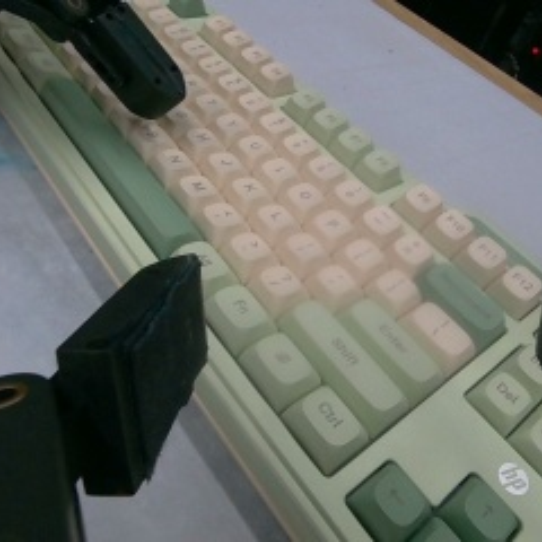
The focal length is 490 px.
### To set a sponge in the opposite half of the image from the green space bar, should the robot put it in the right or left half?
right

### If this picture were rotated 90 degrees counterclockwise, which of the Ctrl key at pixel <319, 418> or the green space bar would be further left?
the green space bar

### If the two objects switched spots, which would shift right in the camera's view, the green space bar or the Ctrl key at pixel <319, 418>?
the green space bar

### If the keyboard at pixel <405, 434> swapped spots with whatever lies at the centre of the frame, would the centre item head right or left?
right

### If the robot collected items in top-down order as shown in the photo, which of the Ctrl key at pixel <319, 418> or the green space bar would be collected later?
the Ctrl key

